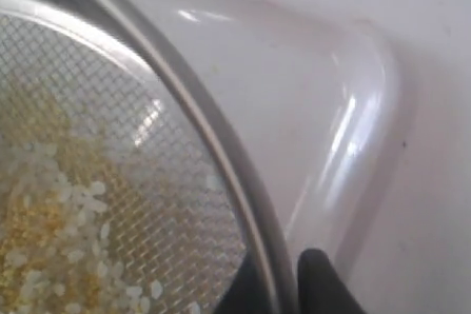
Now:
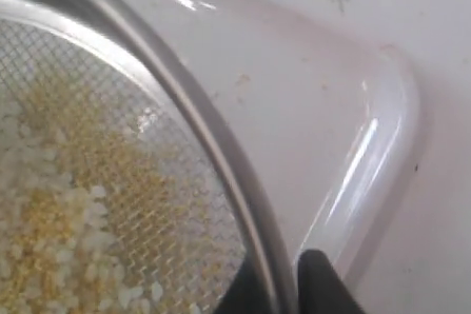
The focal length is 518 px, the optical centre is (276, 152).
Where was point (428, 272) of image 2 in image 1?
[423, 259]
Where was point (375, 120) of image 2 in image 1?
[353, 100]
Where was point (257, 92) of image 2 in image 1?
[230, 82]
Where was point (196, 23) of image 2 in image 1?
[165, 18]
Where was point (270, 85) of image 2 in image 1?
[242, 74]
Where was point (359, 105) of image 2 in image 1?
[336, 86]
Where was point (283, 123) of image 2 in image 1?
[259, 112]
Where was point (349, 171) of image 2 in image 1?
[330, 156]
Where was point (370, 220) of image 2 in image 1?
[356, 207]
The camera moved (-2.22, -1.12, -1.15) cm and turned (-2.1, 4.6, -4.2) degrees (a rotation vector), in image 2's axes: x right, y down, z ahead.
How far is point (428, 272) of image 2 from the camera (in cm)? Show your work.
Match in image 1: (423, 259)
Lens distortion: small
With the camera's turn undone = (423, 259) rotated by (2.1, -4.6, 4.2) degrees = (371, 246)
Disparity in x = 371 − 428 = -57 px
Pixels from centre = 371 − 276 = 95 px
Depth = (focal length × move right − pixels from centre × move ahead) / disparity = (518 × (-2.22) − 95 × (-1.15)) / (-57) = (-1149.96 − (-109.25)) / (-57) = -1040.71 / (-57) = 18.3 cm
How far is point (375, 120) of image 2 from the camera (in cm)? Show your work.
Match in image 1: (353, 100)
Lens distortion: small
With the camera's turn undone = (353, 100) rotated by (2.1, -4.6, 4.2) degrees = (315, 86)
Disparity in x = 315 − 375 = -60 px
Pixels from centre = 315 − 276 = 39 px
Depth = (focal length × move right − pixels from centre × move ahead) / disparity = (518 × (-2.22) − 39 × (-1.15)) / (-60) = (-1149.96 − (-44.85)) / (-60) = -1105.11 / (-60) = 18.4 cm
